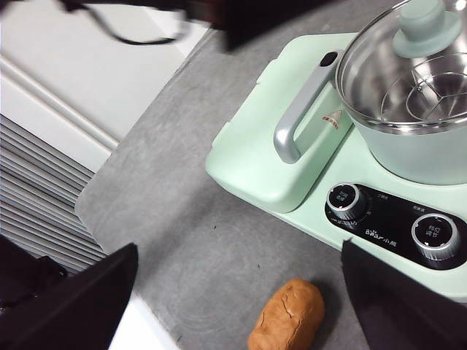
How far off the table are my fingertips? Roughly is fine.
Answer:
The tool tip's height over the table is 26 cm.
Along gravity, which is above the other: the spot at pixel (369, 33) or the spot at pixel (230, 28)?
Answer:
The one that's higher is the spot at pixel (230, 28).
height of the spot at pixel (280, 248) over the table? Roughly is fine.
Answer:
The spot at pixel (280, 248) is 0 cm above the table.
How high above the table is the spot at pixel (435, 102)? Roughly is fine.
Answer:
Relative to the table, the height of the spot at pixel (435, 102) is 9 cm.
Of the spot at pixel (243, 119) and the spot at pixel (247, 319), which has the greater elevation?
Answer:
The one that's higher is the spot at pixel (243, 119).
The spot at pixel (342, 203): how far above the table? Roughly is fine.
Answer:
Measured up from the table, the spot at pixel (342, 203) is at 8 cm.
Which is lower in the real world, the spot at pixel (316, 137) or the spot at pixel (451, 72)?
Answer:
The one that's lower is the spot at pixel (316, 137).
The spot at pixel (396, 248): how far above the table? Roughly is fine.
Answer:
Measured up from the table, the spot at pixel (396, 248) is at 6 cm.
